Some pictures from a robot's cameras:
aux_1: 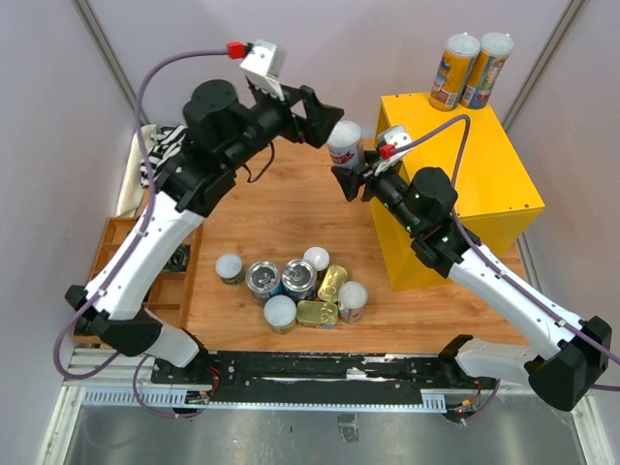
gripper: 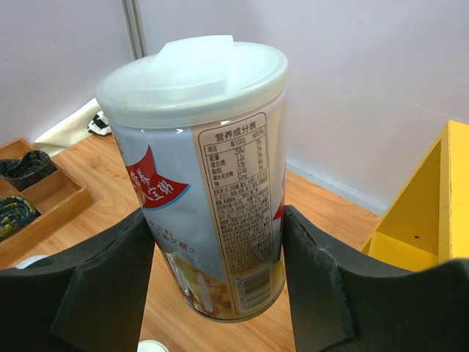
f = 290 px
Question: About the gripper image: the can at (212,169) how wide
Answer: For the can at (212,169), the width is 59 mm.

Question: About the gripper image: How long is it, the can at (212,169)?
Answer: Based on the photo, the length of the can at (212,169) is estimated at 131 mm.

